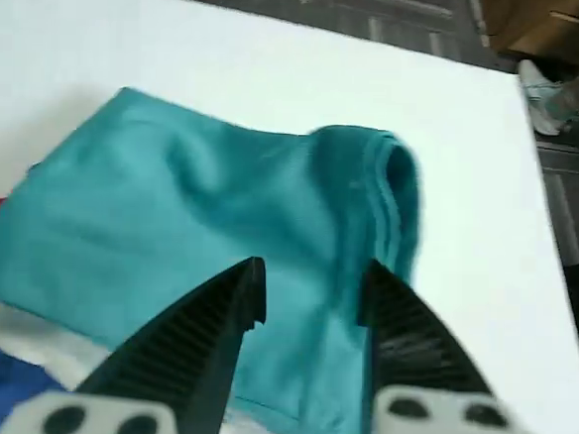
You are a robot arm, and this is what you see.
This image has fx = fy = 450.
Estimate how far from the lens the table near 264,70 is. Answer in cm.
32.7
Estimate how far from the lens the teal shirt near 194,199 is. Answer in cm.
26.1
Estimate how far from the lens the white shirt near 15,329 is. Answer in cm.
23.4
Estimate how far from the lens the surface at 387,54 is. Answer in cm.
37.4
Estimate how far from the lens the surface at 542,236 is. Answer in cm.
38.7
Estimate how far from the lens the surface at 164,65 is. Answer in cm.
30.0
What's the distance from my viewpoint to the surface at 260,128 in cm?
31.5
